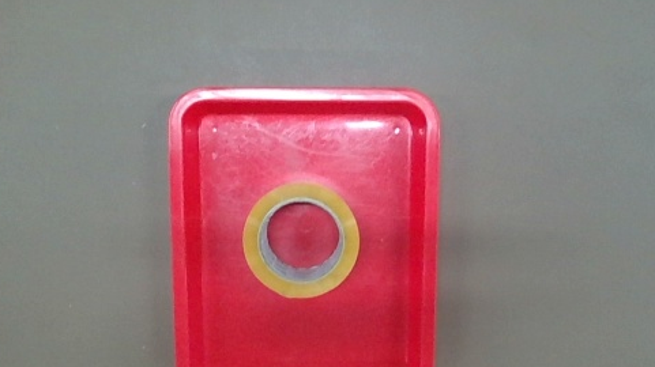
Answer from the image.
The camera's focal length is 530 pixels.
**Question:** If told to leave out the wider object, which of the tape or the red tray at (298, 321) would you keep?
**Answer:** The tape.

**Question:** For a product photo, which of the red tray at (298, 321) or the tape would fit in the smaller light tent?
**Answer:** The tape.

